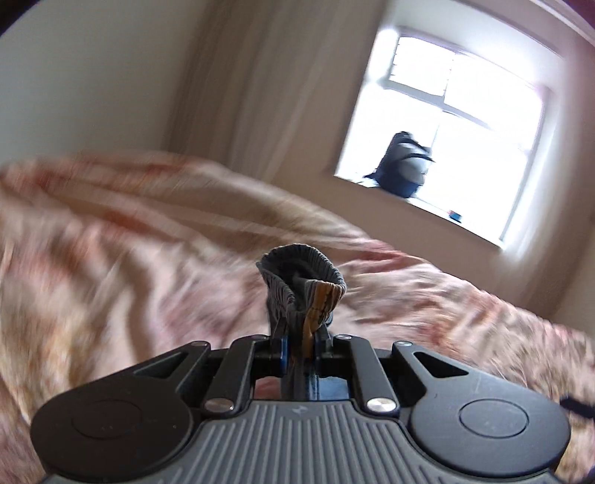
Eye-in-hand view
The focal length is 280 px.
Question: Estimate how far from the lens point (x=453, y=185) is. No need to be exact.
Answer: 202 cm

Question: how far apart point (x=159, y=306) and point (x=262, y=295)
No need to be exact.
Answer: 14 cm

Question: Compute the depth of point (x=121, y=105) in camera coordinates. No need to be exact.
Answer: 130 cm

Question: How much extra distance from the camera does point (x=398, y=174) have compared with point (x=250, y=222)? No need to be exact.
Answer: 123 cm

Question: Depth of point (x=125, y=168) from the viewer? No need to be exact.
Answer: 48 cm

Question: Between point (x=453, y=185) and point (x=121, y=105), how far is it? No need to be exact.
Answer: 254 cm

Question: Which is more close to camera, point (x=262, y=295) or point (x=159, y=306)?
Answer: point (x=159, y=306)

